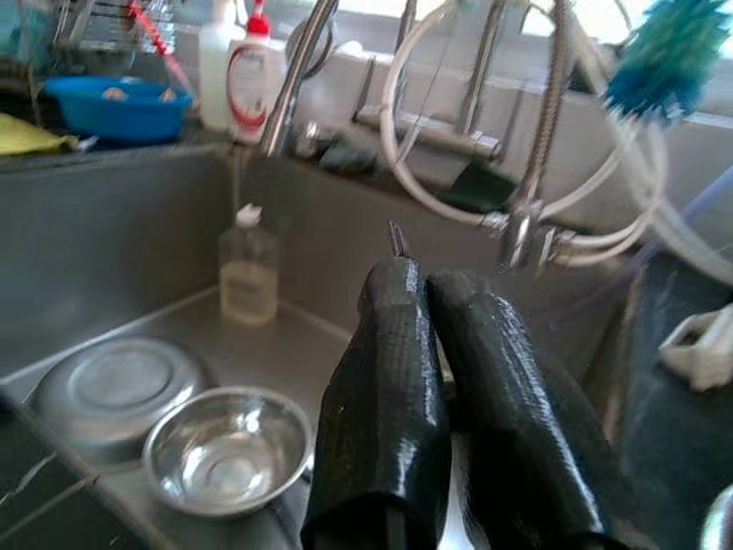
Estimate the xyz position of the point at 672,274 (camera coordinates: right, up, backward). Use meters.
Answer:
(0.267, -0.008, -0.398)

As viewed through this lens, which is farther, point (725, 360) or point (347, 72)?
point (347, 72)

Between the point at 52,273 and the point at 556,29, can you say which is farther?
the point at 52,273

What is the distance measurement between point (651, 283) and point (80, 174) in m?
0.565

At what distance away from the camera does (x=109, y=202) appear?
52.5 centimetres

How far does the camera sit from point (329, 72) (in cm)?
60.5

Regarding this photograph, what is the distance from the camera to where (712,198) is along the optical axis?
399 millimetres

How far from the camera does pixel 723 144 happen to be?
40.1cm

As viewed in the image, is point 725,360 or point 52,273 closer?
point 725,360

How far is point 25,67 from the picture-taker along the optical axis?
636mm

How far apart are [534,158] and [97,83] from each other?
1.938 feet

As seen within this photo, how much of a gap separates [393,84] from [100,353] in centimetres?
45.7

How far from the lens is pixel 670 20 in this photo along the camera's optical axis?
293 mm

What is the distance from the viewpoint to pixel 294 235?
2.084ft

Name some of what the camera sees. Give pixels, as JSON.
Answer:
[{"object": "thin metal utensil", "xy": [395, 238]}]

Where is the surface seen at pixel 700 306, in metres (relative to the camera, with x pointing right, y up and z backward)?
(0.255, -0.031, -0.349)

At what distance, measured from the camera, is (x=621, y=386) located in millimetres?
259

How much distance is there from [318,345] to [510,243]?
0.345 m
